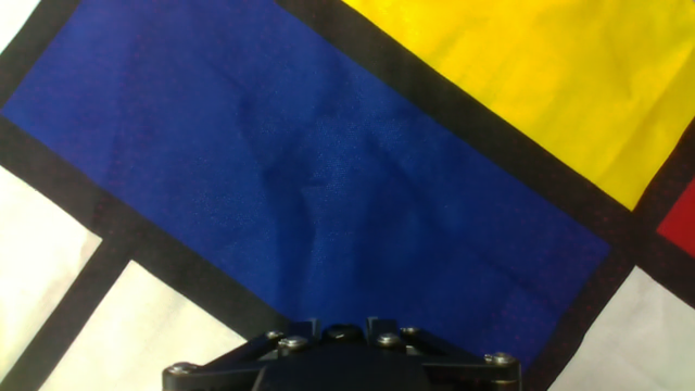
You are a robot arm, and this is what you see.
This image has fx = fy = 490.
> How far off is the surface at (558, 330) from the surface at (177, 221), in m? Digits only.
0.253
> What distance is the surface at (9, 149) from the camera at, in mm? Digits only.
304
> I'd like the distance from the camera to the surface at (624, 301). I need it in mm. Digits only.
319
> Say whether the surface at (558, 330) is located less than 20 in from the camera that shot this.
Yes
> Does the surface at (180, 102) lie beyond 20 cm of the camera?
Yes
